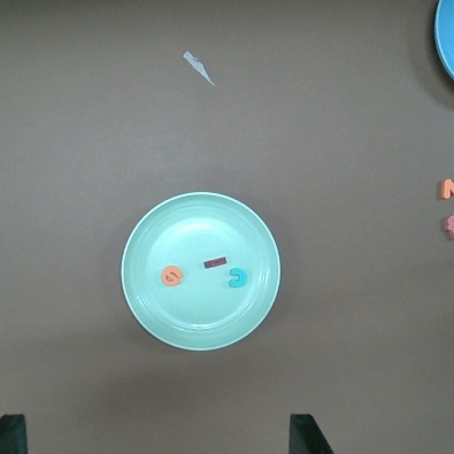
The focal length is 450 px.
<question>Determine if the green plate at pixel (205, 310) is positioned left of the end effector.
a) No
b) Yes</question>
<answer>a</answer>
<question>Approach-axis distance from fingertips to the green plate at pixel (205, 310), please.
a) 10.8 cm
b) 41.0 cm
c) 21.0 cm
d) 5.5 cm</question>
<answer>b</answer>
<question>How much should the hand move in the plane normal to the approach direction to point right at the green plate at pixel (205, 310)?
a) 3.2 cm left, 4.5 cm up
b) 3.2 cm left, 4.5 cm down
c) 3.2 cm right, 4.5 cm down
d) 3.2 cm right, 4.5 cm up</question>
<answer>c</answer>
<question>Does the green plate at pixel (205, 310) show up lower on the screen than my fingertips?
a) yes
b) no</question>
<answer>b</answer>
